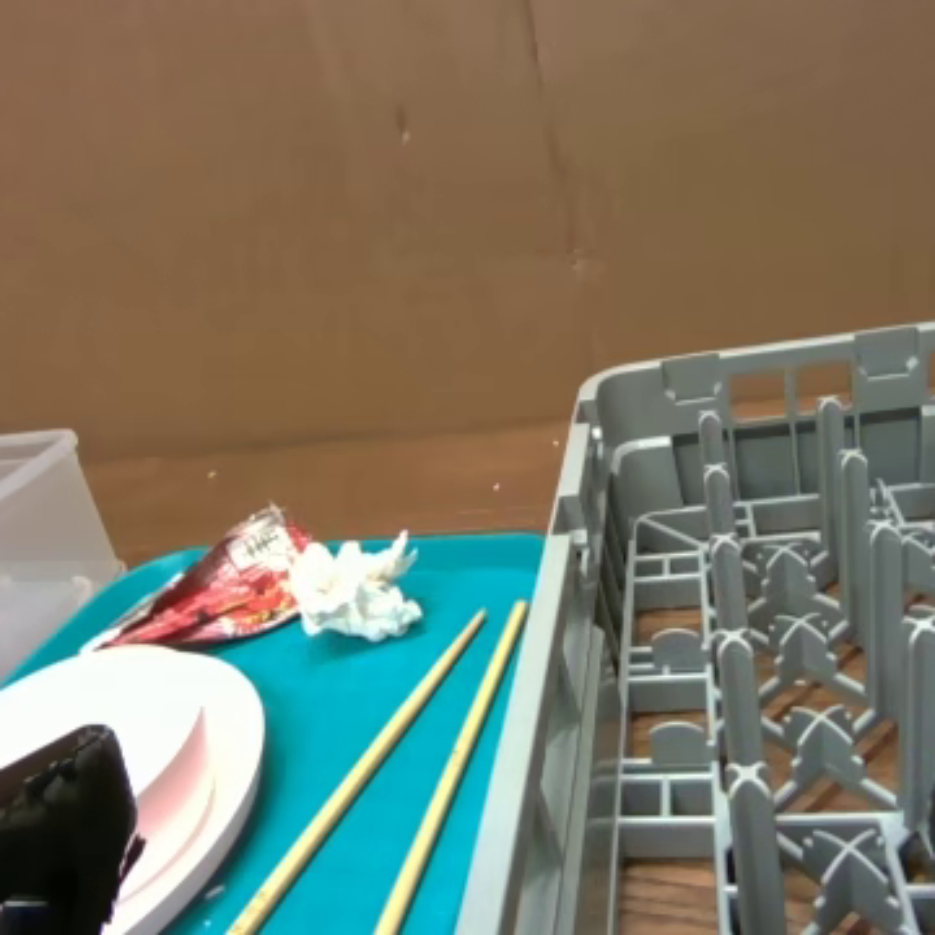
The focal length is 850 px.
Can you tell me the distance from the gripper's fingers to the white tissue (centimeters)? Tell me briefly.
Measured at the fingertips, my distance to the white tissue is 33.2 cm.
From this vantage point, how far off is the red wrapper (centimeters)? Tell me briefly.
The distance between the lens and the red wrapper is 46.2 cm.
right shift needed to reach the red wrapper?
no
